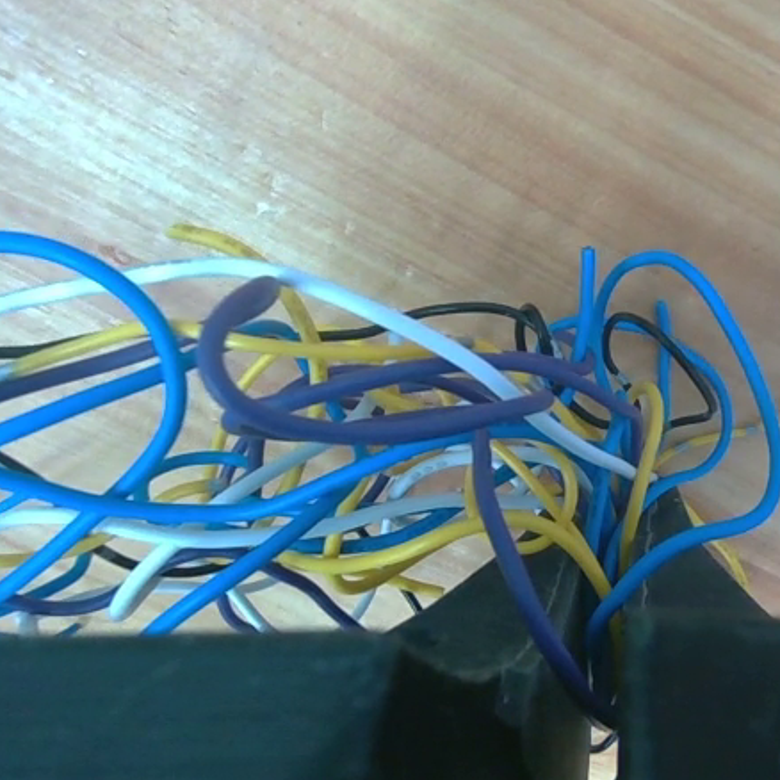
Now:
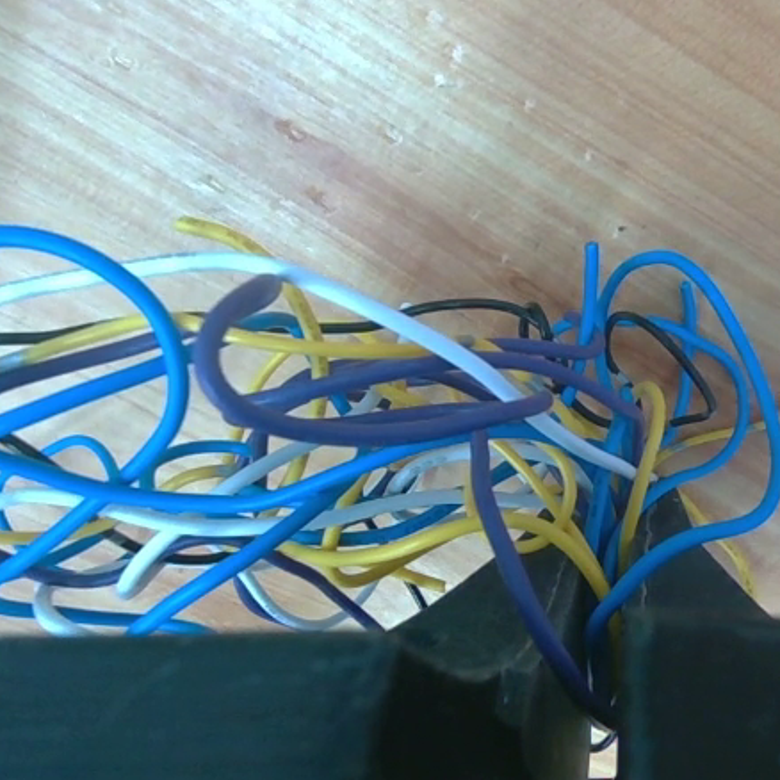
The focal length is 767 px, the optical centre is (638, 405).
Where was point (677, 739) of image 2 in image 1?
on the gripper
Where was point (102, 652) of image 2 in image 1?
on the gripper
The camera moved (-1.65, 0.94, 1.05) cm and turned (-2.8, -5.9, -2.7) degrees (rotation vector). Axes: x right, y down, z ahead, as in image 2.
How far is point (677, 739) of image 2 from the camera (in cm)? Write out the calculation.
Same point in image 1: it moves with the camera, so can't triangulate
Depth ≈ 3.1 cm
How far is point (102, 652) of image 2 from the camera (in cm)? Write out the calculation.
Same point in image 1: it moves with the camera, so can't triangulate
Depth ≈ 3.4 cm
